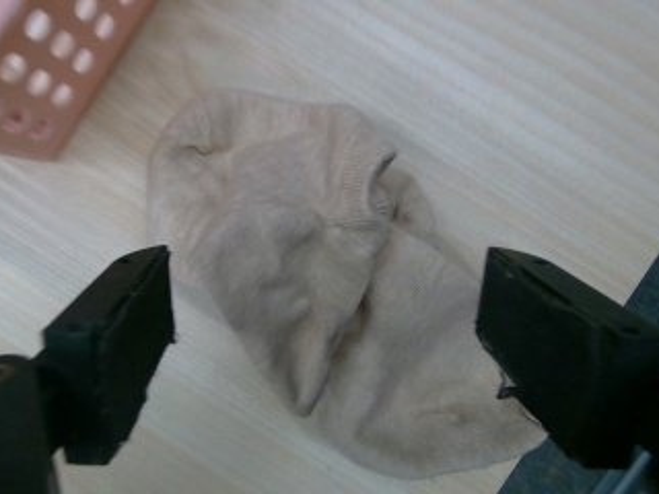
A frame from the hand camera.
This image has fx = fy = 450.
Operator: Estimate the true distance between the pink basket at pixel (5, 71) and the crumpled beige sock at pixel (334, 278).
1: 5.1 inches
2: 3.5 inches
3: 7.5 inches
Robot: 1
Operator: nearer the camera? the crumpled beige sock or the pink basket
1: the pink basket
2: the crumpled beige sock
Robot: 1
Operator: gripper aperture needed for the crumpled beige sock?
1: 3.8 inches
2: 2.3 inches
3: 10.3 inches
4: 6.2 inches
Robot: 1
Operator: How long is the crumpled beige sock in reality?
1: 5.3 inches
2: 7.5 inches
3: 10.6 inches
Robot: 2
